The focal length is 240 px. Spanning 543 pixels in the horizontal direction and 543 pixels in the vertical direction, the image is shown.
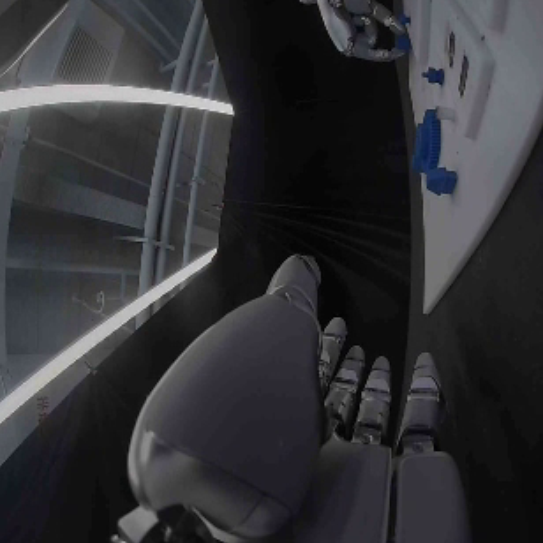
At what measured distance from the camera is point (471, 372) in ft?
0.290

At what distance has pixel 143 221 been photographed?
2.305 metres

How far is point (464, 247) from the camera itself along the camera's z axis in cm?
10.8

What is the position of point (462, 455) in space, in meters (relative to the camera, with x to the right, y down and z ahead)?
(0.087, 0.066, 0.077)

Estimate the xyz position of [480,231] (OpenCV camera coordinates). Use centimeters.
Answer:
(10.0, -1.6, 9.0)

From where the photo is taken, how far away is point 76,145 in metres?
1.657

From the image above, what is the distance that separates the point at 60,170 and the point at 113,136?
62.4 centimetres

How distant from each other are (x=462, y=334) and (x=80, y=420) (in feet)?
2.927

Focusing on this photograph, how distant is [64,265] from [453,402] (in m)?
2.532

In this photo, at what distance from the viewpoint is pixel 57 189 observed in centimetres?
145.8

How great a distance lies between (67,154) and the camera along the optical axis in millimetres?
1597

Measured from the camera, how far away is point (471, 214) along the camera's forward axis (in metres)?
0.099

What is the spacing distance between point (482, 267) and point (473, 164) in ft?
0.140

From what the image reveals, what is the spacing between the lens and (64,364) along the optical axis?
3.514ft

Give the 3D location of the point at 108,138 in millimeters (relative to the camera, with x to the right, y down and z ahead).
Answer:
(-1609, -1075, 1947)

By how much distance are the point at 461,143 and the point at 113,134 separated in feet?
8.988

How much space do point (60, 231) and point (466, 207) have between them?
2.503 metres

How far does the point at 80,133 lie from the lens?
1665 mm
